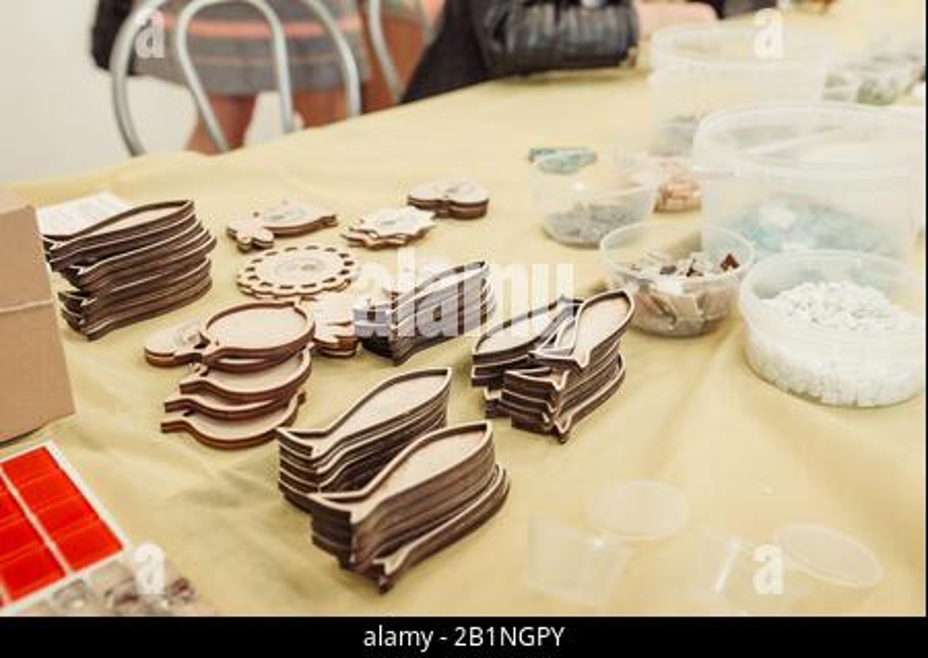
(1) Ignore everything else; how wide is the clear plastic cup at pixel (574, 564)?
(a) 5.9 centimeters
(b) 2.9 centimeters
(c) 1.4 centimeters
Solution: a
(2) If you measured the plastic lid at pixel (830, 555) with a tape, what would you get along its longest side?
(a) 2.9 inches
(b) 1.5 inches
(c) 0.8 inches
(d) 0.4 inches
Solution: a
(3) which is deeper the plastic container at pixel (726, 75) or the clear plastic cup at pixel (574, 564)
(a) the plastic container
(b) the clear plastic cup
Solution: a
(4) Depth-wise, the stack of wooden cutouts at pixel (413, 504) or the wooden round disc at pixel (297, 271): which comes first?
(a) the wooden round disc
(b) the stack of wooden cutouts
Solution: b
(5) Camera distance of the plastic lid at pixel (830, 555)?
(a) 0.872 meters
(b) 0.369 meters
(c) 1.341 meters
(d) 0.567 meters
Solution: a
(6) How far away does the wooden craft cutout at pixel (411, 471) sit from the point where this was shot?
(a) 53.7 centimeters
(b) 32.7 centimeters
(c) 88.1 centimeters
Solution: c
